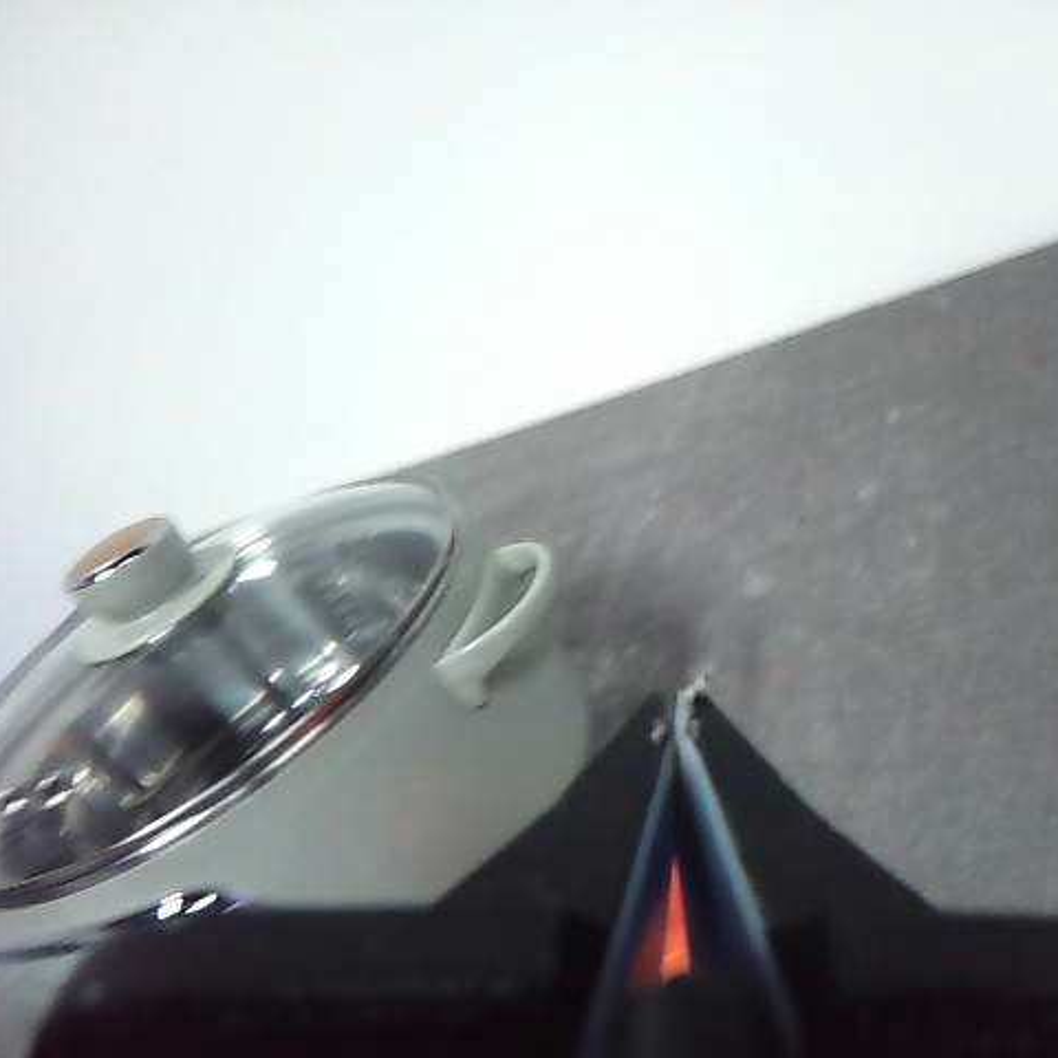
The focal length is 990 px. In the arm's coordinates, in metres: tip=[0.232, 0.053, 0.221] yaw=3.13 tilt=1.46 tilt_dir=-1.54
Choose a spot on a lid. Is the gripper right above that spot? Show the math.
Lid: pixel (206, 655)
Going straight down, the gripper lands: below the image
Gap right in the image ≈ -0.245 m
Gap up in the image ≈ 0.242 m
Image right, in the arm's axes = (cos(yaw), sin(yaw)) = (cos(3.13), sin(3.13)) = (-1.000, 0.012)
Image up, in the arm's axes = (-sin(yaw), cos(yaw)) = (-0.012, -1.000)
Move = gap right × image right + gap up × image up = -0.245 × (-1.000, 0.012) + 0.242 × (-0.012, -1.000) = (0.242, -0.245) m
Target = tip + move = (0.232, 0.053) + (0.242, -0.245) = (0.474, -0.192) m
Length of the move = √(0.242² + (-0.245)²) = 0.344 m
Lined up (within 0.02 m)? 0.344 ≥ 0.02, so no
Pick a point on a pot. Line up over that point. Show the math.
Pot: pixel (225, 717)
Going straight down, the gripper lands: below the image
Gap right in the image ≈ -0.255 m
Gap up in the image ≈ 0.240 m
Image right, in the arm's axes = (cos(yaw), sin(yaw)) = (cos(3.13), sin(3.13)) = (-1.000, 0.012)
Image up, in the arm's axes = (-sin(yaw), cos(yaw)) = (-0.012, -1.000)
Move = gap right × image right + gap up × image up = -0.255 × (-1.000, 0.012) + 0.240 × (-0.012, -1.000) = (0.252, -0.243) m
Target = tip + move = (0.232, 0.053) + (0.252, -0.243) = (0.484, -0.190) m
Length of the move = √(0.252² + (-0.243)²) = 0.350 m
Lined up before moving (within 0.02 m)? 0.350 ≥ 0.02, so no
